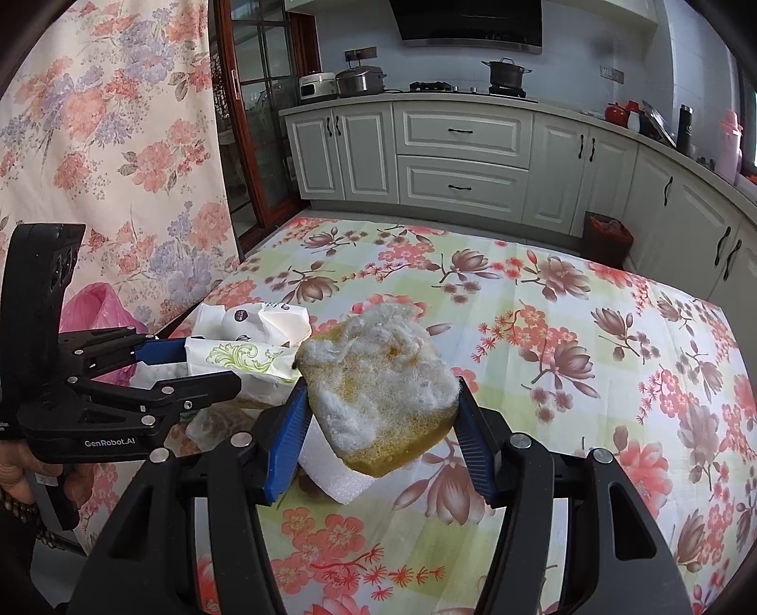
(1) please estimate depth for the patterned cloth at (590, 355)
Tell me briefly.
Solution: The range from the camera to the patterned cloth at (590, 355) is 9.1 inches.
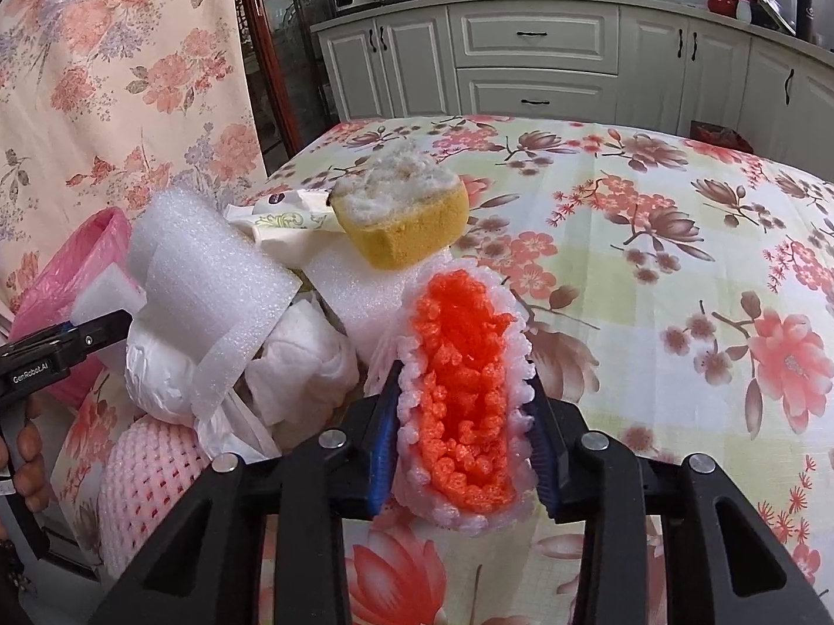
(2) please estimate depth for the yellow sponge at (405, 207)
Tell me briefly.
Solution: The range from the camera to the yellow sponge at (405, 207) is 6.0 inches.
